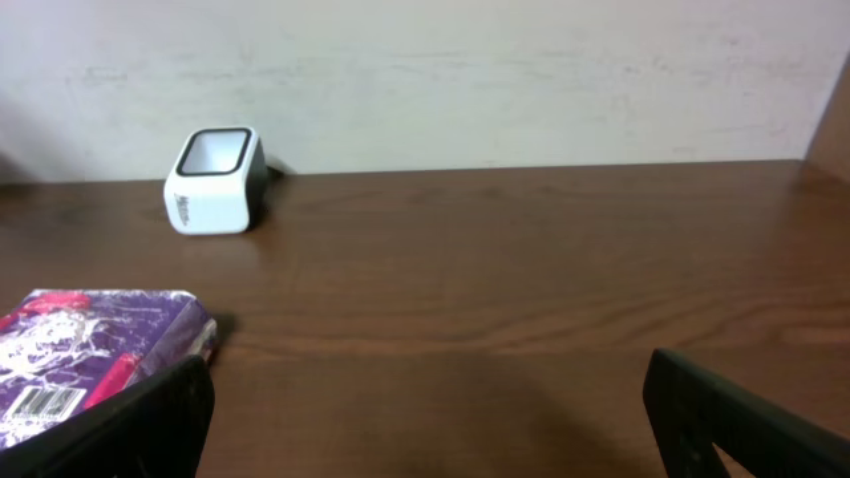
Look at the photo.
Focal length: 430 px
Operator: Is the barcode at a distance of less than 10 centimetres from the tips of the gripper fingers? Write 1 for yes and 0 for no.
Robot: 0
